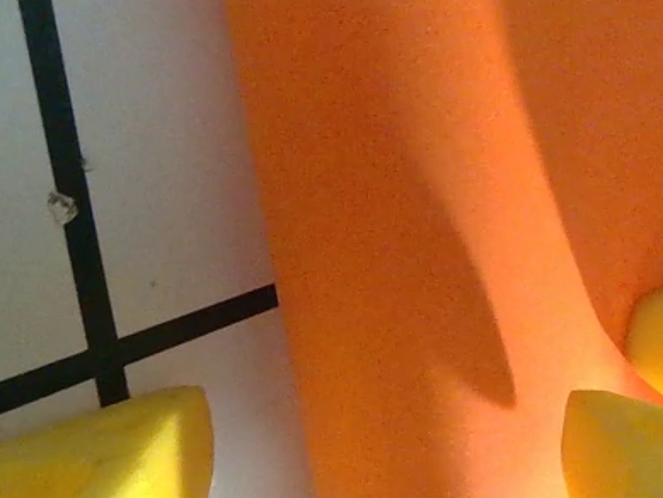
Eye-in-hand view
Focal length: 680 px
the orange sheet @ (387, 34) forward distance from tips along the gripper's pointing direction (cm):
0.9
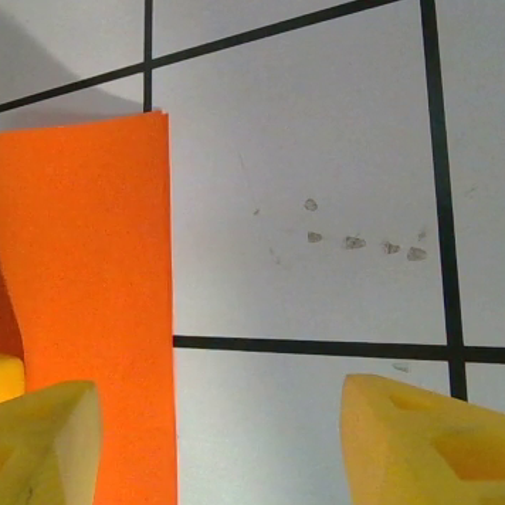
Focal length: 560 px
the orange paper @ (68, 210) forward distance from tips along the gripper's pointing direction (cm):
12.5
